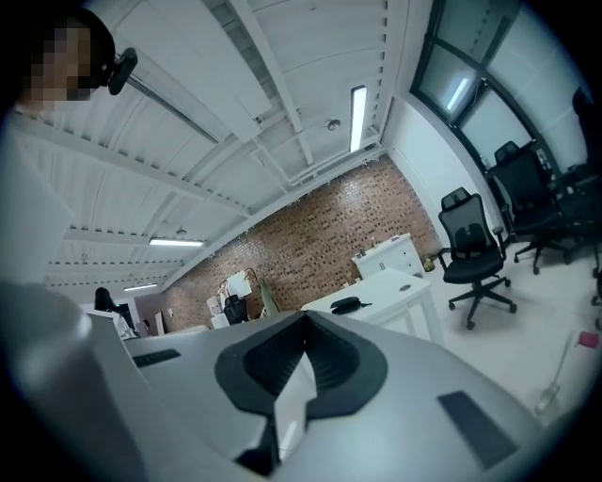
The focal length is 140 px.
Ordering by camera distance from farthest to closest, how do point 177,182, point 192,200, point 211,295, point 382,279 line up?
point 211,295
point 192,200
point 177,182
point 382,279

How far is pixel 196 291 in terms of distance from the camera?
3476 mm

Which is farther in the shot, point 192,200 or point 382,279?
point 192,200

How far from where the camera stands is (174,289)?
3802mm

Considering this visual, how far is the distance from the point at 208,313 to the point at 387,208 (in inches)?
200.03

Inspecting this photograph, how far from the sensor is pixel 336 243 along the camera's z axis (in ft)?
8.634

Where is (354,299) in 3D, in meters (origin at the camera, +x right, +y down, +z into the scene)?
(0.261, 0.301, 0.688)

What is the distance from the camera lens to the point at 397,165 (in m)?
2.372

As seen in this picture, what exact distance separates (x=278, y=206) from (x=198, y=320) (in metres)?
4.159

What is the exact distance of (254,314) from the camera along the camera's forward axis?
2.886 m

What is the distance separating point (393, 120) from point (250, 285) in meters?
3.918

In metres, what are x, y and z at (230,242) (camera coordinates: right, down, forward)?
(-1.760, 0.016, 3.232)

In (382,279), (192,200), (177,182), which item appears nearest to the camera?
(382,279)

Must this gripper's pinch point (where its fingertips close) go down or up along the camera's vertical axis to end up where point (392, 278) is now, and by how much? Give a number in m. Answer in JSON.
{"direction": "down", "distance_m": 0.161}

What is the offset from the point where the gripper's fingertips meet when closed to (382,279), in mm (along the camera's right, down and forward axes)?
(514, 188, 731)

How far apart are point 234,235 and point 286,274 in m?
1.570

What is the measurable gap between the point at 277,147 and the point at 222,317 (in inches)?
139.07

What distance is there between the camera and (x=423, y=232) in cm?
222.2

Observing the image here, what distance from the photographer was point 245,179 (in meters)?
2.274

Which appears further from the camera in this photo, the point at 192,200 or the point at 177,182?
the point at 192,200

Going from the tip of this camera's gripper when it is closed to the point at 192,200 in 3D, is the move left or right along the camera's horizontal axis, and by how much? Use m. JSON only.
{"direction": "left", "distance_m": 1.866}

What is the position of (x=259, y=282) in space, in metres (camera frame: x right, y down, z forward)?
(-0.824, 0.761, 2.520)

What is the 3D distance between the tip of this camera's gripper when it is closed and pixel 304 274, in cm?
269.8

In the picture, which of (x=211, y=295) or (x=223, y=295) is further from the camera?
(x=211, y=295)

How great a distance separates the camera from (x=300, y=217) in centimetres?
284.1

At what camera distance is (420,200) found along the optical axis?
2211 mm

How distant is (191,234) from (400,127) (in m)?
4.714
